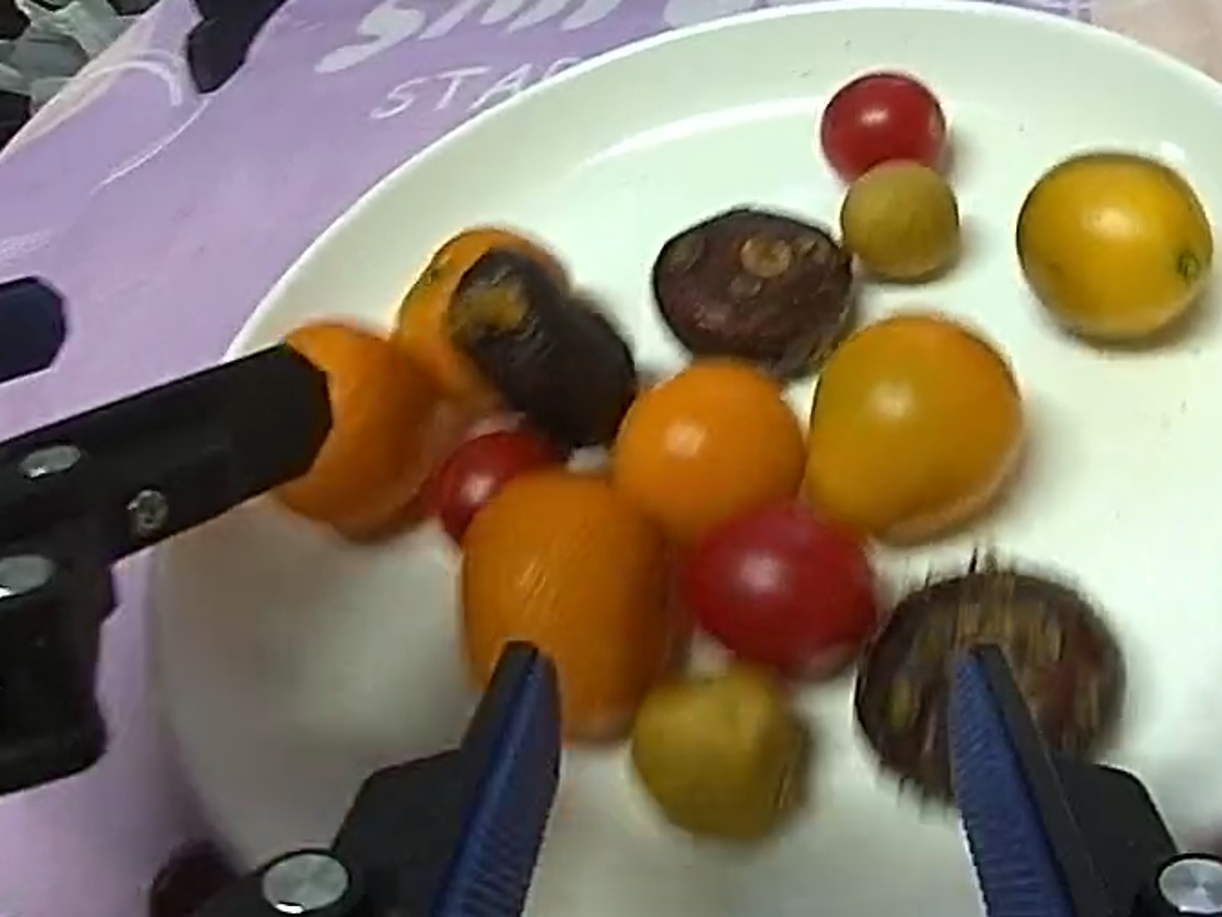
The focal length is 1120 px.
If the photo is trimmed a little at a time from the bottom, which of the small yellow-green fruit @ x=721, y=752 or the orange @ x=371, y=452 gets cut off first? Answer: the small yellow-green fruit
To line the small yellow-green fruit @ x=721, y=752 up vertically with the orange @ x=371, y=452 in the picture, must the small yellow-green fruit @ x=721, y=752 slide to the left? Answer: yes
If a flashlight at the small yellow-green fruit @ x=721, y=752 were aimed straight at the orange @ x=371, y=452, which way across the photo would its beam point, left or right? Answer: left
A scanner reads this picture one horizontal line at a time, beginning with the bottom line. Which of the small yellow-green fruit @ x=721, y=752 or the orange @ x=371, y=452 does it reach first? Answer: the small yellow-green fruit
